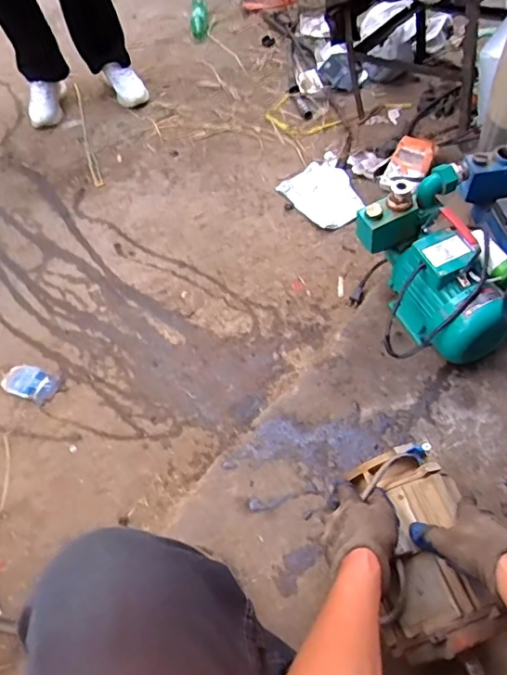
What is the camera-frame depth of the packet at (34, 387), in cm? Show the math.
Edges: (4, 374), (57, 391)
Physical size across the line of sight: about 12.3 cm
Apparent size = sqrt((57 - 4)^2 + (391 - 374)^2) = 56 px
Focal length: about 530 px
Depth = focal length * physical size / apparent size = 530 * 12.3 / 56 = 116.4 cm
